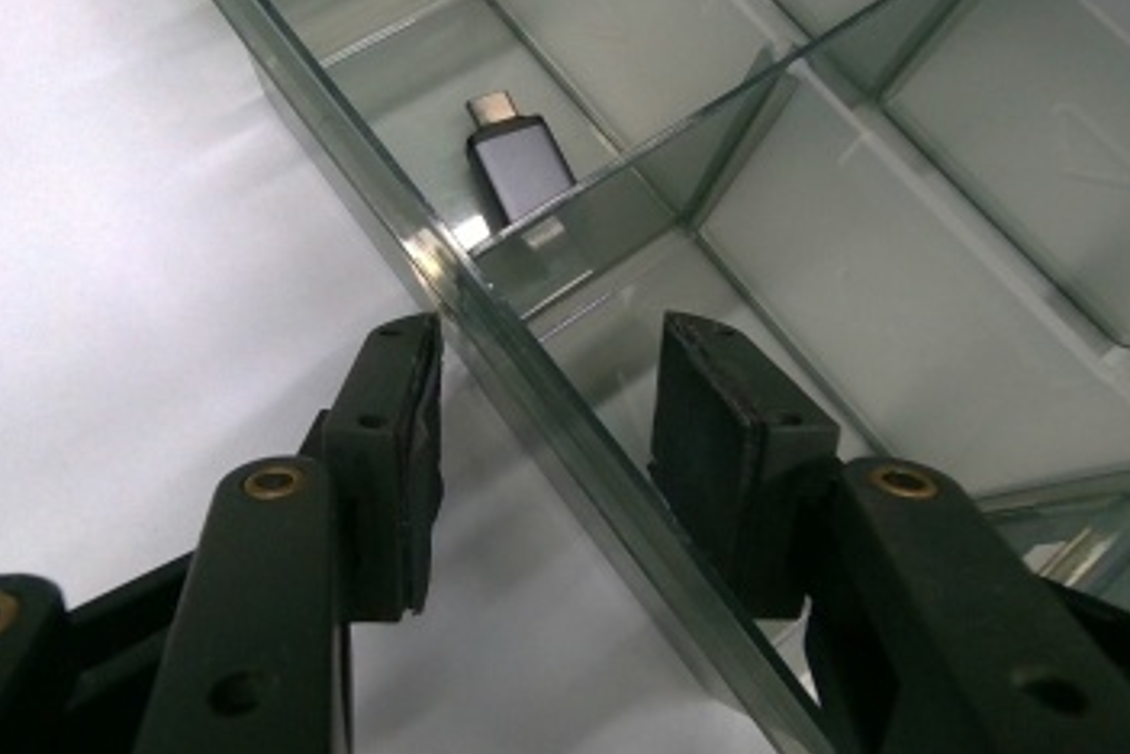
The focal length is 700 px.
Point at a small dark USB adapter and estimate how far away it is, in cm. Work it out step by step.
Pixel: (516, 159)
Endpoints: (474, 170), (549, 132)
Apparent span = √((549 - 474)² + (170 - 132)²) = 84 px
Actual span ≈ 1.4 cm
Distance from the camera = focal length · actual span / apparent span = 700 · 1.4 / 84 = 11.7 cm
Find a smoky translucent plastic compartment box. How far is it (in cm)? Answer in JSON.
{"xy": [883, 162], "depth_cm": 8.0}
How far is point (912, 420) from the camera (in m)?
0.101
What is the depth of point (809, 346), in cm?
11.2
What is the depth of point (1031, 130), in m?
0.111
